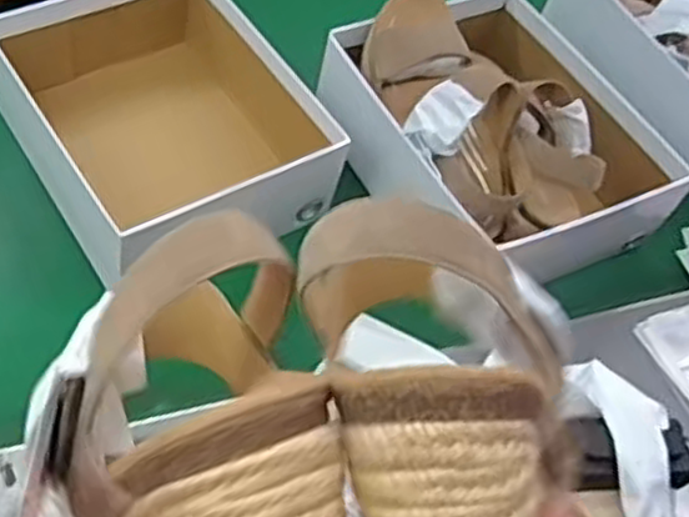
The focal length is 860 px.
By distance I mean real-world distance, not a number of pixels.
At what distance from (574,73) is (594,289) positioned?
0.210 metres

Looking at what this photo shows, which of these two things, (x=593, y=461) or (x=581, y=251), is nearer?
(x=593, y=461)

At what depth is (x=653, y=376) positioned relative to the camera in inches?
29.74

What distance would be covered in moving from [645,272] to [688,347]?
0.298ft

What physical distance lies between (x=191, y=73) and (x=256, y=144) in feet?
0.367

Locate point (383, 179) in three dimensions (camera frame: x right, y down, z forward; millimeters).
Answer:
(33, -73, 777)

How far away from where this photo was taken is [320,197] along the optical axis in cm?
75.2

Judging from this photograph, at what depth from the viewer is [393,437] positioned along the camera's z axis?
0.754 feet

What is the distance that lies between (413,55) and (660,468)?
1.211 ft

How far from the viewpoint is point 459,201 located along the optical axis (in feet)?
2.292

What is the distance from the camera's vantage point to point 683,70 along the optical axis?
2.775 ft

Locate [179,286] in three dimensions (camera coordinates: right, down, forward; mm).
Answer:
(-47, 8, 240)

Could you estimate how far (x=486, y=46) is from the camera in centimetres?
90.8

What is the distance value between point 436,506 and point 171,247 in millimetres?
97

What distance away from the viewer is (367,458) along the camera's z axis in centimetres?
23.5

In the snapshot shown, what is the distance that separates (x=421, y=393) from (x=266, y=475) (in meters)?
0.044

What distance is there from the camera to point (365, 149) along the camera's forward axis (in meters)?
0.785

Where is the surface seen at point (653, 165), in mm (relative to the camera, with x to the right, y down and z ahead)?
(267, -86, 792)

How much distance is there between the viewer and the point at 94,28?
2.637 ft

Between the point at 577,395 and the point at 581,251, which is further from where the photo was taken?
the point at 581,251
